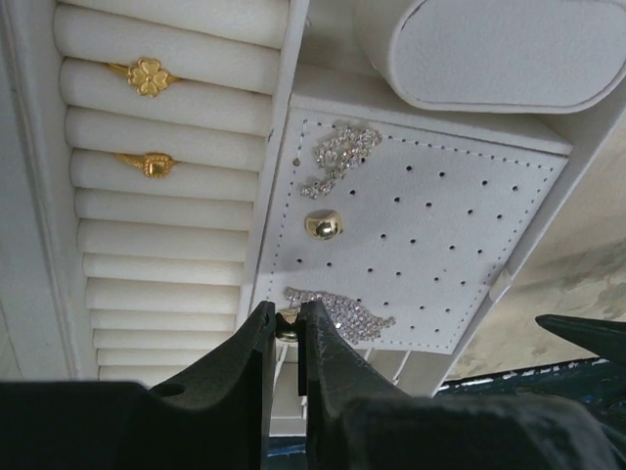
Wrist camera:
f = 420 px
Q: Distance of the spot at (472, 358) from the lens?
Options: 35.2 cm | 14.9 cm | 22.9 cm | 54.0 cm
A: 35.2 cm
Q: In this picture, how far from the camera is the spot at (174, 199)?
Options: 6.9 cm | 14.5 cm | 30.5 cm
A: 14.5 cm
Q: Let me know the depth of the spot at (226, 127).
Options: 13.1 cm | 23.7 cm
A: 13.1 cm
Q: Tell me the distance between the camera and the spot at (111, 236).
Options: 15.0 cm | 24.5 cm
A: 15.0 cm
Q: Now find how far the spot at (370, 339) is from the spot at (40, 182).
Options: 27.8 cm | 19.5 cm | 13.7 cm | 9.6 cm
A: 13.7 cm
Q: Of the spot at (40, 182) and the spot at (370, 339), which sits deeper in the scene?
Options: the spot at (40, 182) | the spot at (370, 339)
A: the spot at (370, 339)
